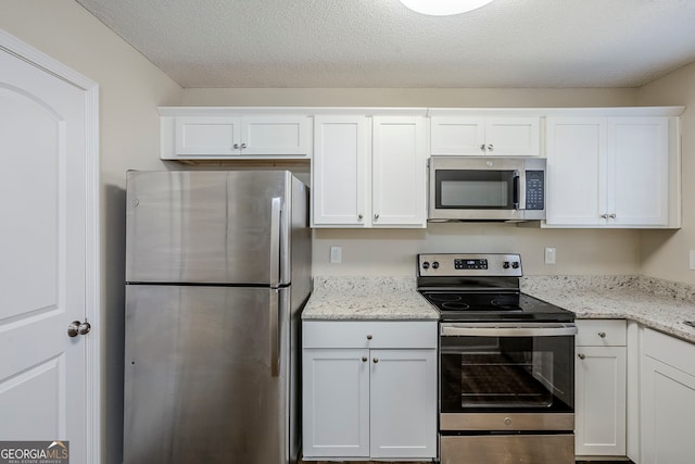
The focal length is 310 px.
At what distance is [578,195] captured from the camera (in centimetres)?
205

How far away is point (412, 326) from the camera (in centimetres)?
177

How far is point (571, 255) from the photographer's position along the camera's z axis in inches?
93.1

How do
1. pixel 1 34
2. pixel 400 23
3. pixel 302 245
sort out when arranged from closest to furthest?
pixel 1 34, pixel 400 23, pixel 302 245

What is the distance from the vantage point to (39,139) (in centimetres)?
128

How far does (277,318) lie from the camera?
5.03 feet

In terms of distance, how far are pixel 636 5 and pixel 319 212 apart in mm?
1894

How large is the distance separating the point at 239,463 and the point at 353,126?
79.0 inches

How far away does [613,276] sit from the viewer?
2.34 m

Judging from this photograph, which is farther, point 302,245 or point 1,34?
point 302,245

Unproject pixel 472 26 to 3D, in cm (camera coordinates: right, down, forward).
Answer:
(65, -106, 161)

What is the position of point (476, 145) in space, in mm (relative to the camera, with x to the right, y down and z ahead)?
(848, -573, 2047)

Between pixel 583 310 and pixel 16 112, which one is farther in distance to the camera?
pixel 583 310

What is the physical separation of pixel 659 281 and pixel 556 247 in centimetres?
66

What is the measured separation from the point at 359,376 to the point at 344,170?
126 centimetres

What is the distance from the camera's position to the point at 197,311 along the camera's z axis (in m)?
1.55

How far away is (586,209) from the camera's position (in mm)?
2055

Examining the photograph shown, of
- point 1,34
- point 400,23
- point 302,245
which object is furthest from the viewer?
point 302,245

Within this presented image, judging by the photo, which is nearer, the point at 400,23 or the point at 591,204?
the point at 400,23

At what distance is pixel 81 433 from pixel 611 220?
3232 mm

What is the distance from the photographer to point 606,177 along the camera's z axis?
6.71ft

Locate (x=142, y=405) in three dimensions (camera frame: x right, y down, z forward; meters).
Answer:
(-1.04, 0.88, 1.58)

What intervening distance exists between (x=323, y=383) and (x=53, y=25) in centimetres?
214
